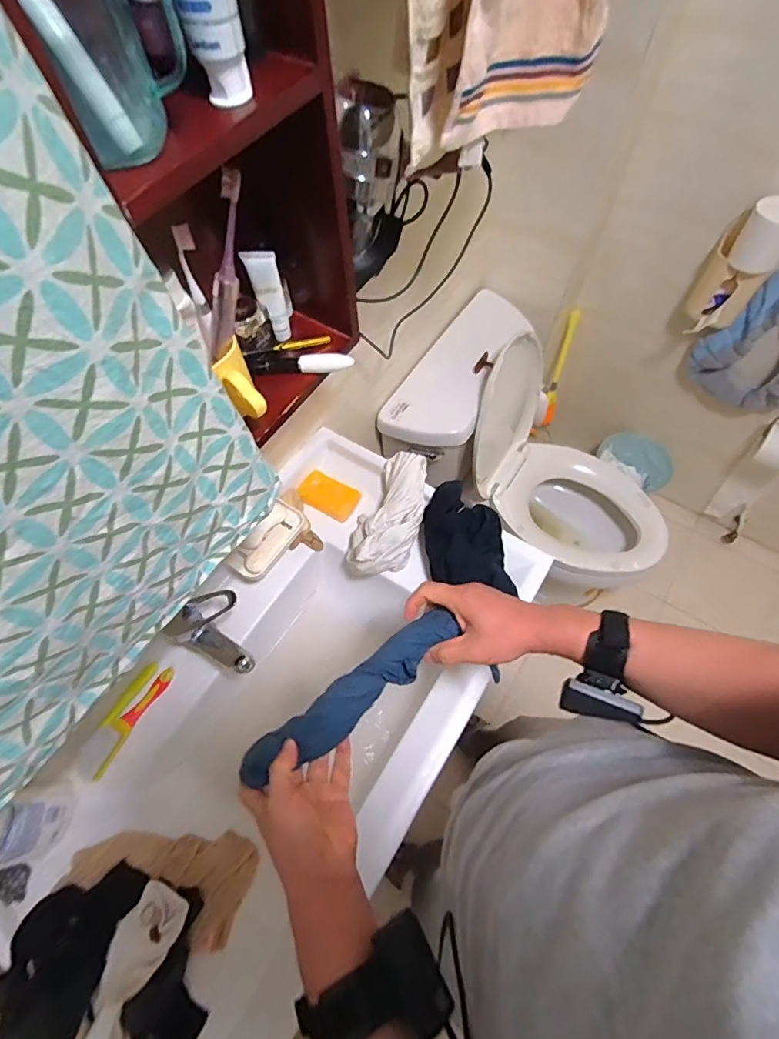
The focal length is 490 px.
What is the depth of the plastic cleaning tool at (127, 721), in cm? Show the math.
Edges: (172, 667), (89, 779)
Physical size across the view ≈ 20.8 cm
Apparent size = sqrt((172 - 89)^2 + (779 - 667)^2) = 139 px
Distance from the camera = focal length * physical size / apparent size = 490 * 20.8 / 139 = 73.3 cm
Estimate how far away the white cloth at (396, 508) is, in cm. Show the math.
Edges: (414, 453), (367, 577)
Physical size across the view ≈ 22.3 cm
Apparent size = sqrt((414 - 367)^2 + (577 - 453)^2) = 133 px
Distance from the camera = focal length * physical size / apparent size = 490 * 22.3 / 133 = 82.2 cm
